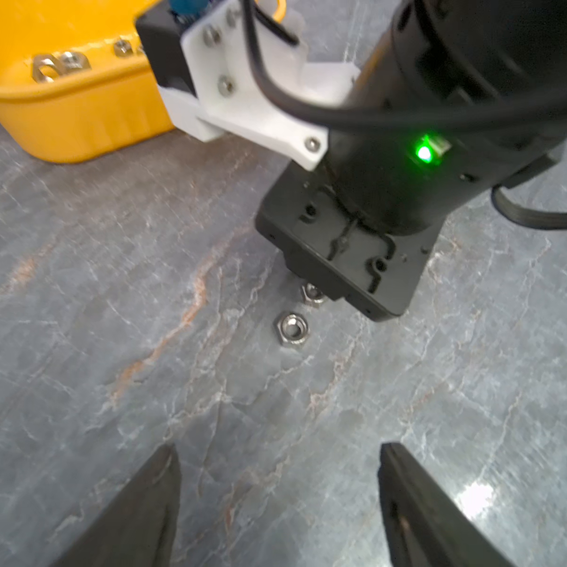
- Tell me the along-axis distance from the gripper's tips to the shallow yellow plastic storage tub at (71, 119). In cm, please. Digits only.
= 17.4
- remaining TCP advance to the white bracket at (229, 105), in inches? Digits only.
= 2.7
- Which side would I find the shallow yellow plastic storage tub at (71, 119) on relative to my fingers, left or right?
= left
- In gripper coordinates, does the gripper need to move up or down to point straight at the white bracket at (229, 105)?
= up
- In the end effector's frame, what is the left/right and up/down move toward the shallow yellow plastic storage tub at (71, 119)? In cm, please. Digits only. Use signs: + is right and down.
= (-13.7, -8.1)
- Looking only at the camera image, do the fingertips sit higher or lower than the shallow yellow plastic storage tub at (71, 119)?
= lower
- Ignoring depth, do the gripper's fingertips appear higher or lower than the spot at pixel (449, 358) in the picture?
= lower
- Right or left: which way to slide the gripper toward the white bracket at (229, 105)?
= left
